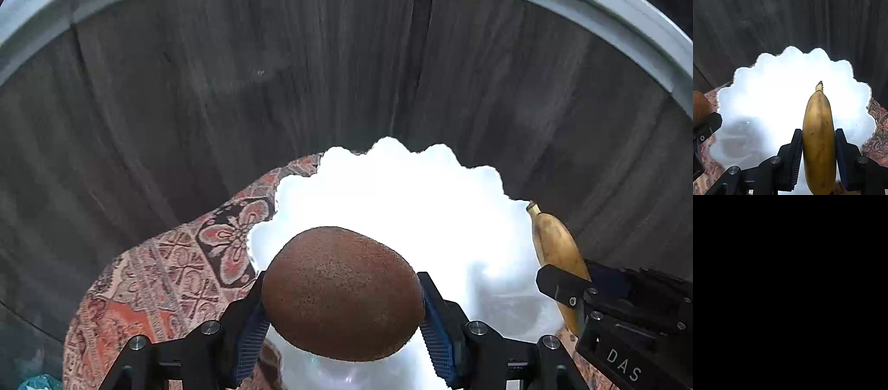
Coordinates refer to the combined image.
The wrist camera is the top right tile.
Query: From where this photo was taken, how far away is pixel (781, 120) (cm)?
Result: 27.2
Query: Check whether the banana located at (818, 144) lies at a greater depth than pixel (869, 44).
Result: No.
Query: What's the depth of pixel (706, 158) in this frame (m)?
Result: 0.268
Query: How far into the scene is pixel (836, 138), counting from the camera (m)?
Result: 0.104
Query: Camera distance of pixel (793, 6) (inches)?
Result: 13.4
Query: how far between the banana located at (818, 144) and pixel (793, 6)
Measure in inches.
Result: 14.9
